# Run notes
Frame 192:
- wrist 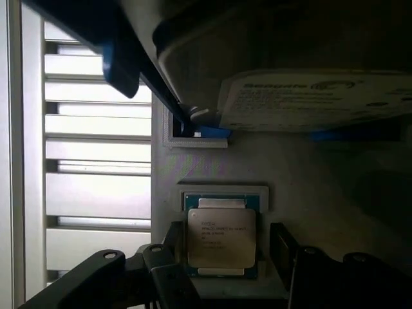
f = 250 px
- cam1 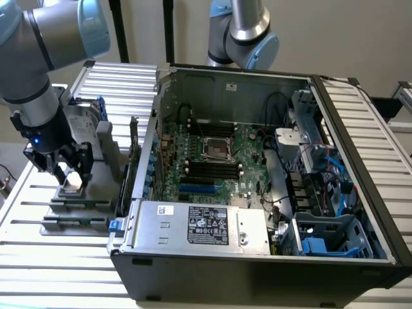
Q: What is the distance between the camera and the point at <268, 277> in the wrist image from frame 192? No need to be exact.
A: 170 mm
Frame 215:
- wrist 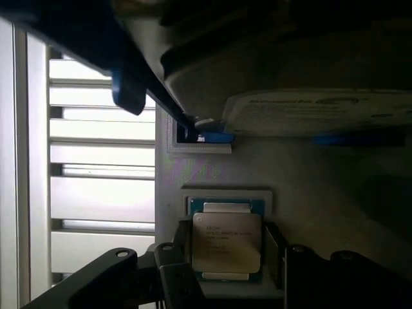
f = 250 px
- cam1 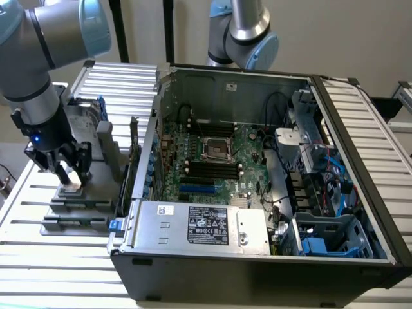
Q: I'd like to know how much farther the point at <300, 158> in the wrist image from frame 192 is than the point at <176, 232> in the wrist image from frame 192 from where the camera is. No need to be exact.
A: 32 mm
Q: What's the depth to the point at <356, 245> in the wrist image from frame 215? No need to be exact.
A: 167 mm
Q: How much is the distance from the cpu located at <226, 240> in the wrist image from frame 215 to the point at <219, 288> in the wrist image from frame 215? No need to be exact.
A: 38 mm
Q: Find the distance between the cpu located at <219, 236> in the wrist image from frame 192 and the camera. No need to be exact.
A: 155 mm
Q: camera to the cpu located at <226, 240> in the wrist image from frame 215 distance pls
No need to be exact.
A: 146 mm
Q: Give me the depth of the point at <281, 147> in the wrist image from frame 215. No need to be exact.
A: 164 mm
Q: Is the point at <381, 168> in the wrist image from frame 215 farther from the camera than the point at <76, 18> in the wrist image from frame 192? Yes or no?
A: yes
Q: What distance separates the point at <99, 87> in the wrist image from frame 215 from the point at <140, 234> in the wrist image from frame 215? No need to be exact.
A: 105 mm
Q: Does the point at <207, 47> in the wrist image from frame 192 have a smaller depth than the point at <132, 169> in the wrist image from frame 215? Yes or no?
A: yes
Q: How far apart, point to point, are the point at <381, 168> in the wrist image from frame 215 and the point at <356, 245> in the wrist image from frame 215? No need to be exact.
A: 53 mm
